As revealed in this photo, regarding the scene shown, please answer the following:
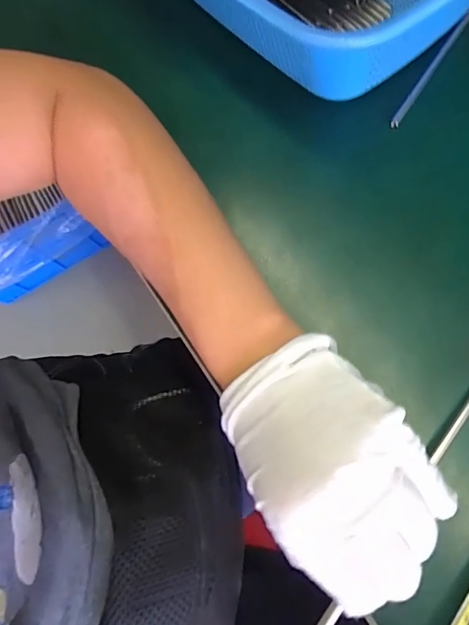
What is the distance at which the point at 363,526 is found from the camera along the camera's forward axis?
17.9cm

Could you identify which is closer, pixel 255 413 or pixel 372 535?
pixel 372 535

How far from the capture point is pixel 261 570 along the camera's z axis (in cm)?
50.1

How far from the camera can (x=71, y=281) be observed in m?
1.053

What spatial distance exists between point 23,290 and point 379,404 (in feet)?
3.223

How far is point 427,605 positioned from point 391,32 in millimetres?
296

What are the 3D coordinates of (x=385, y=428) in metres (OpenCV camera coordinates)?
(0.067, 0.049, 0.192)

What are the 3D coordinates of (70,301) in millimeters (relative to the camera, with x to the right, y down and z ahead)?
(-335, -34, 1042)

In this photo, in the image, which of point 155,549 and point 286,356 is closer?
point 286,356

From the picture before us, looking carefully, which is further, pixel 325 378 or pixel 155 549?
pixel 155 549

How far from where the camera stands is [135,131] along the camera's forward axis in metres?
0.249

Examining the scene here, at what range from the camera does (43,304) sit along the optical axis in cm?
104.1

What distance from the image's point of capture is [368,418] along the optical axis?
193 mm

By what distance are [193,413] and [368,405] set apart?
0.750ft

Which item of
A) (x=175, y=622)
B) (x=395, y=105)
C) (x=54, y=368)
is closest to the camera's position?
(x=395, y=105)

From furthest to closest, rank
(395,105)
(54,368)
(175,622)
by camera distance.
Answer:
(54,368), (175,622), (395,105)

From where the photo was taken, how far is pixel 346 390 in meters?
0.202

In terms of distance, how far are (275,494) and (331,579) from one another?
43 millimetres

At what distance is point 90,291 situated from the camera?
41.06 inches

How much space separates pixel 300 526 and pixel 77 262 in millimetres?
965

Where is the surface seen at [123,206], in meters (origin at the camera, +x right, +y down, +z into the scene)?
(-0.053, -0.055, 0.236)

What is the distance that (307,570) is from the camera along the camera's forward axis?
0.193m

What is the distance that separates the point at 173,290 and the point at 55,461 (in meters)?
0.160
